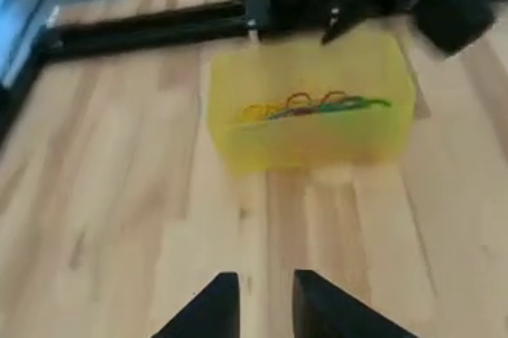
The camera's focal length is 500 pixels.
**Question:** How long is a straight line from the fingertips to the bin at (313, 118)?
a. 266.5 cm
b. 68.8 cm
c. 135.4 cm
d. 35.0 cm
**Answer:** d

